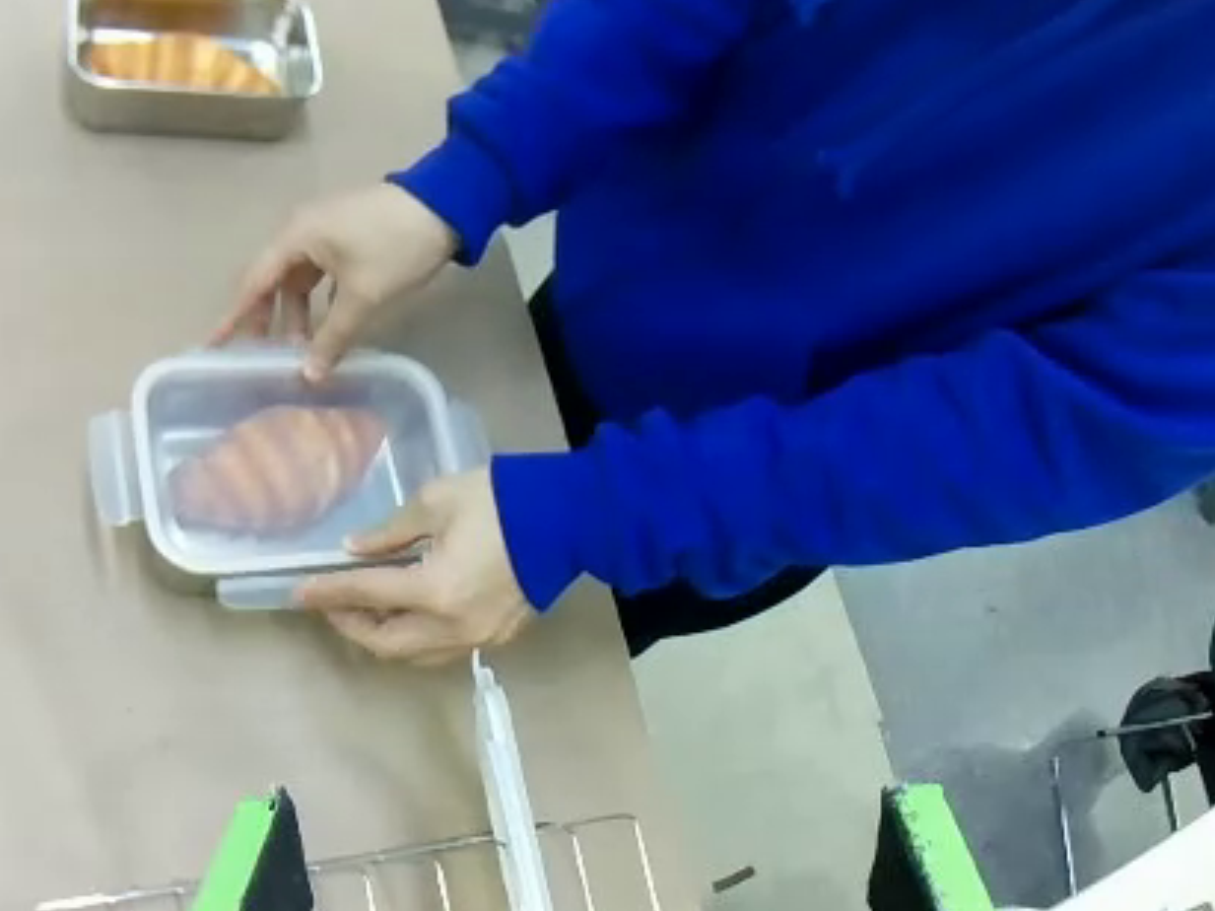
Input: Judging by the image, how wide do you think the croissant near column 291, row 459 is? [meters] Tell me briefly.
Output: Probably around 0.075 m.
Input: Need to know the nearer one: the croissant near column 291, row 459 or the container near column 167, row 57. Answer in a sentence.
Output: The croissant is closer.
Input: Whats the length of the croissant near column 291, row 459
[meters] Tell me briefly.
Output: around 0.117 m
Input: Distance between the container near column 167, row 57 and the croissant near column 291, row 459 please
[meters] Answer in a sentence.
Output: My estimate is 0.340 m.
